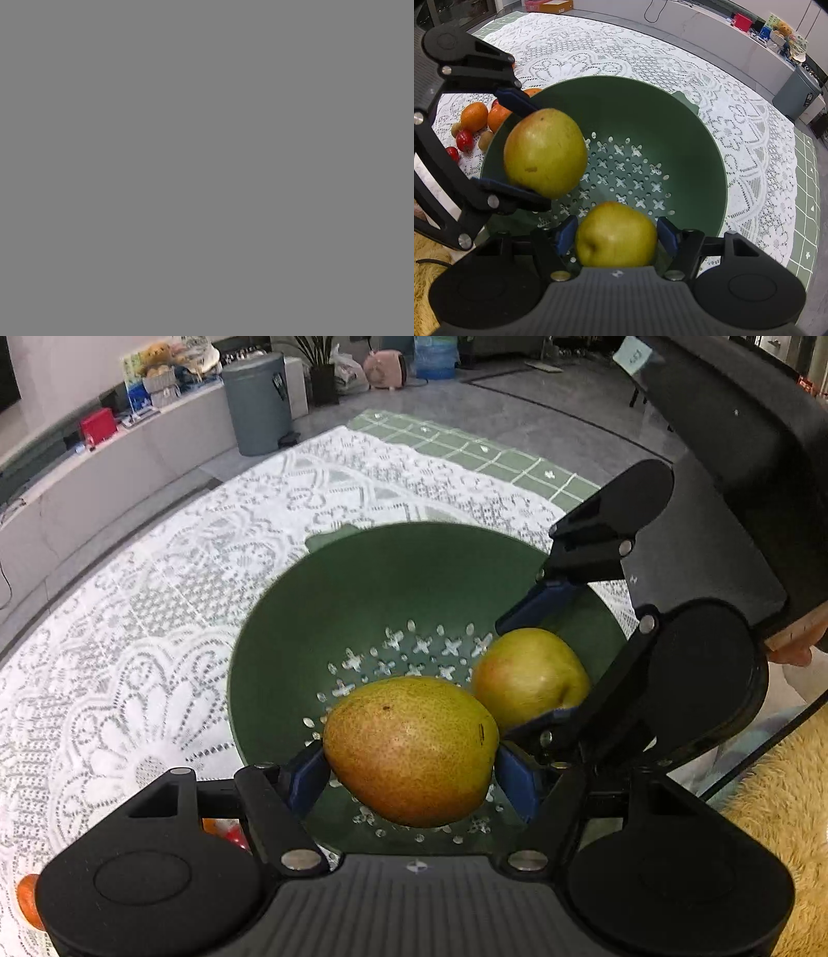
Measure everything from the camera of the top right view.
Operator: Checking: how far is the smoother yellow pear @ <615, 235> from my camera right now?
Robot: 11.5 cm
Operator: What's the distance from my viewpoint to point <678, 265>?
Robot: 6.4 cm
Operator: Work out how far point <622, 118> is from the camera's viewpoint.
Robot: 21.4 cm
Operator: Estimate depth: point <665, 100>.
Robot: 17.7 cm
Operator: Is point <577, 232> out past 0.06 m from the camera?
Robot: Yes
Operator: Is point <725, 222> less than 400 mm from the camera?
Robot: Yes
